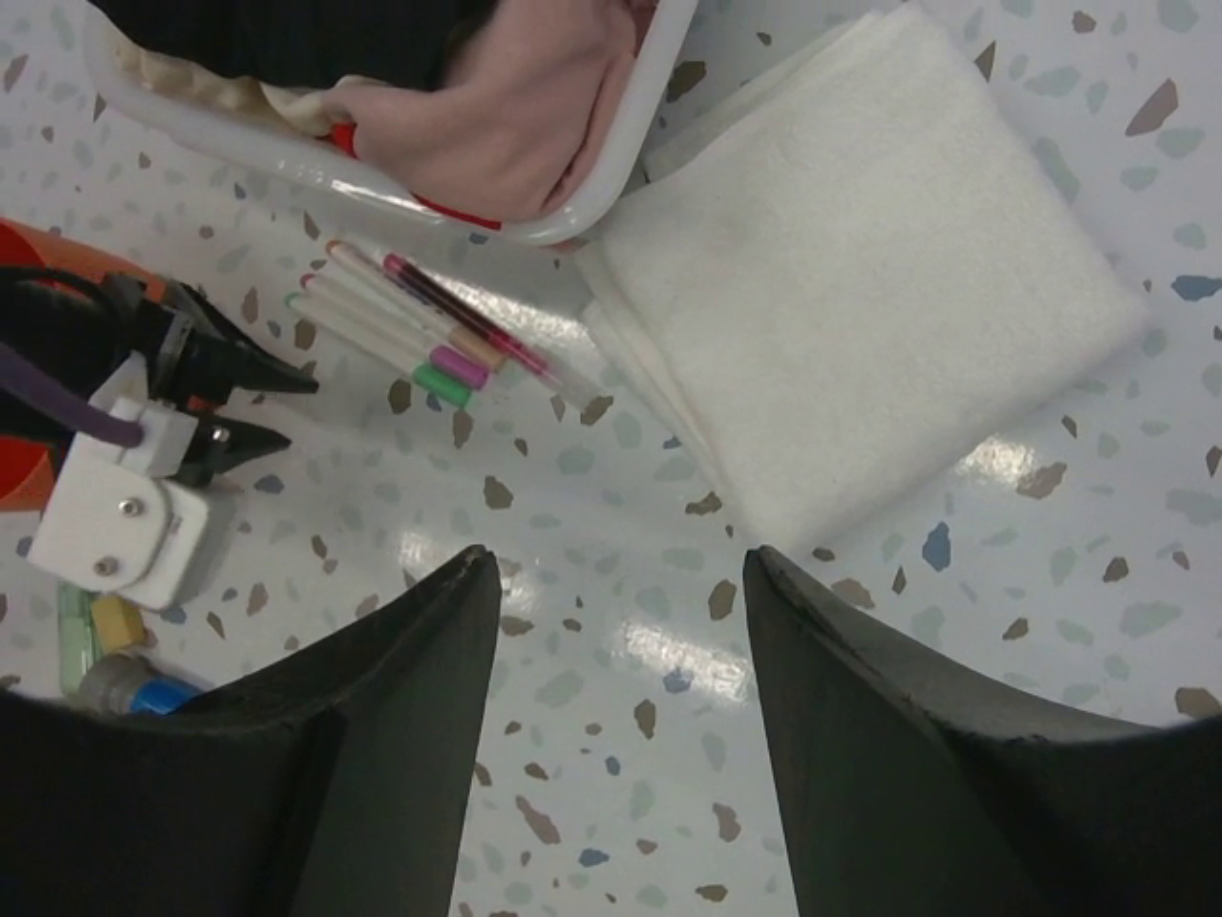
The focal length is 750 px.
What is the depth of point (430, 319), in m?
0.39
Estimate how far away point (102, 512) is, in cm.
21.6
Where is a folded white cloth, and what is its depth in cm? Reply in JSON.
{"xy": [860, 287], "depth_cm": 32.1}
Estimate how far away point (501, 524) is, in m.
0.40
